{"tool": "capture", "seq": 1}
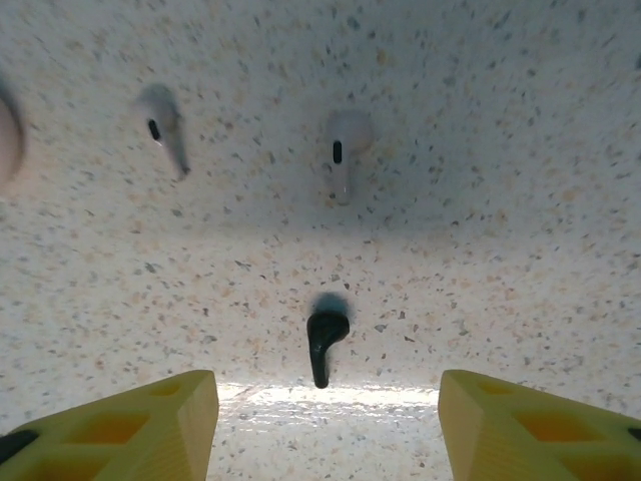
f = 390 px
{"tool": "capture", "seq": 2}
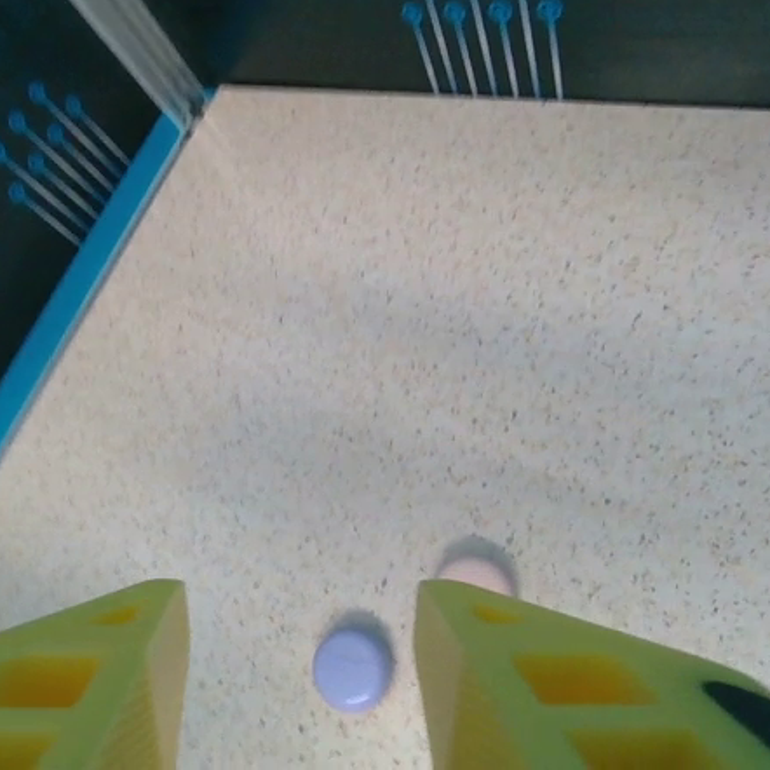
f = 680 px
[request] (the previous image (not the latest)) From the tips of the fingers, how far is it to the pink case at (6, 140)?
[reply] 15.6 centimeters
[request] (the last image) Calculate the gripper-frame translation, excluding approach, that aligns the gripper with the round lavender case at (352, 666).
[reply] right 3.6 centimeters, then down 28.2 centimeters
